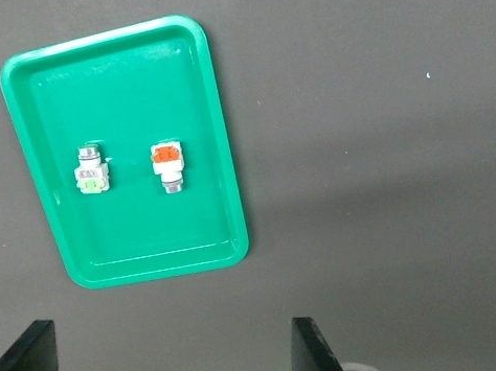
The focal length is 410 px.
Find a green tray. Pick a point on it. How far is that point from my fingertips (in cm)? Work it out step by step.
Where the fingertips would meet: at (175, 345), depth ≈ 16.4 cm
Green tray: at (129, 89), depth ≈ 52.1 cm
Ahead = object depth − fingertip depth = 52.1 − 16.4 = 35.7 cm
Right of the fingertips ≈ -8.2 cm
Down from the fingertips ≈ -19.5 cm
Straight-line distance = √(ahead² + right² + down²) = √(35.7² + (-8.2)² + (-19.5)²) = 41.5 cm
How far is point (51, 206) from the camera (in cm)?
55.1
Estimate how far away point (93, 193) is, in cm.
57.1
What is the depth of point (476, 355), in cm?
61.7
